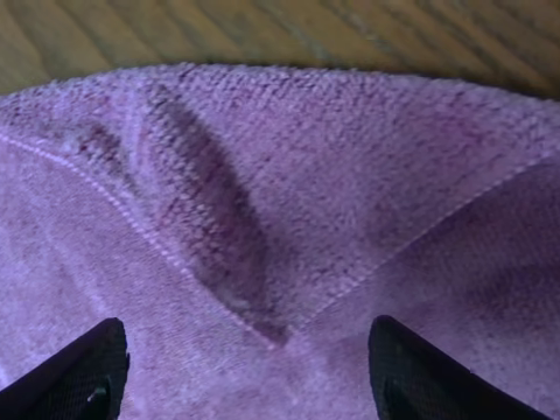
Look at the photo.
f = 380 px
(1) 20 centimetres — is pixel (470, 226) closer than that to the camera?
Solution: yes
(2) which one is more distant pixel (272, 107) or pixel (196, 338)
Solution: pixel (196, 338)
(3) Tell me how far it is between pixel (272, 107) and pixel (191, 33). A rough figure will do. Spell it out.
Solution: four centimetres
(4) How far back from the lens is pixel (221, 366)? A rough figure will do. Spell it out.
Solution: fourteen centimetres
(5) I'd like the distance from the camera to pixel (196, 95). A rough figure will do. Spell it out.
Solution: thirteen centimetres
